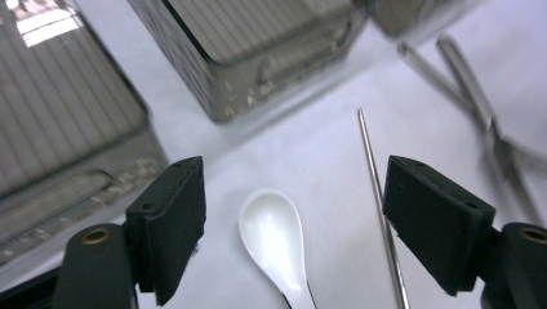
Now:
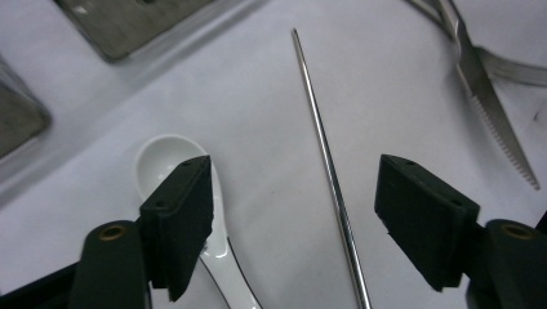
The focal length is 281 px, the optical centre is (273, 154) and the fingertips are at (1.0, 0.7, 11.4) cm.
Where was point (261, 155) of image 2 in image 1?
[331, 212]
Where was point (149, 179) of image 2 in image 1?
[252, 230]
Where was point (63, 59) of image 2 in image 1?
[181, 116]
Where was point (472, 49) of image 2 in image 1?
[500, 141]
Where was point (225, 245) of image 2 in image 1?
[305, 286]
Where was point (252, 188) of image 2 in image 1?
[323, 240]
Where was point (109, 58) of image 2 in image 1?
[215, 119]
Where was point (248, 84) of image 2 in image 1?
[322, 151]
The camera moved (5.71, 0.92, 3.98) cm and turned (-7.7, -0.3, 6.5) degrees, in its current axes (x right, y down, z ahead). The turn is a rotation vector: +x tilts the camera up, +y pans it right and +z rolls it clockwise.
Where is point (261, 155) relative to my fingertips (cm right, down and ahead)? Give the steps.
Same point in image 1: (331, 212)
Lens distortion: small
Corrected for the turn = (331, 212) rotated by (7.7, 0.3, -6.5) degrees = (336, 167)
Parallax in x = 336 − 261 = 75 px
Pixels from centre = 336 − 273 = 63 px
Depth = (focal length × move right − pixels from centre × move ahead) ÷ parallax = (281 × 5.71 − 63 × 3.98) ÷ 75 = (1604.51 − 250.74) ÷ 75 = 1353.77 ÷ 75 = 18.1 cm
Right of the camera = (x − centre x) × depth ÷ focal length = (261 − 273) × 18.1 ÷ 281 = -0.8 cm
Down from the camera = (y − centre y) × depth ÷ focal length = (155 − 154) × 18.1 ÷ 281 = 0.1 cm
Offset = (right, down, depth) − fingertips = (-0.8, 0.1, 18.1) − (1.0, 0.7, 11.4) = (-1.8, -0.6, 6.7) cm
Is that point where the fingertips would close? no
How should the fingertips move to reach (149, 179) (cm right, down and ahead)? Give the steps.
Same point in image 1: (252, 230)
Lens distortion: small
Corrected for the turn = (252, 230) rotated by (7.7, 0.3, -6.5) degrees = (260, 192)
Parallax in x = 260 − 149 = 111 px
Pixels from centre = 260 − 273 = -13 px
Depth = (focal length × move right − pixels from centre × move ahead) ÷ parallax = (281 × 5.71 − (-13) × 3.98) ÷ 111 = (1604.51 − (-51.74)) ÷ 111 = 1656.25 ÷ 111 = 14.9 cm
Right of the camera = (x − centre x) × depth ÷ focal length = (149 − 273) × 14.9 ÷ 281 = -6.6 cm
Down from the camera = (y − centre y) × depth ÷ focal length = (179 − 154) × 14.9 ÷ 281 = 1.3 cm
Offset = (right, down, depth) − fingertips = (-6.6, 1.3, 14.9) − (1.0, 0.7, 11.4) = (-7.6, 0.6, 3.5) cm
Is that point where the fingertips would close? no
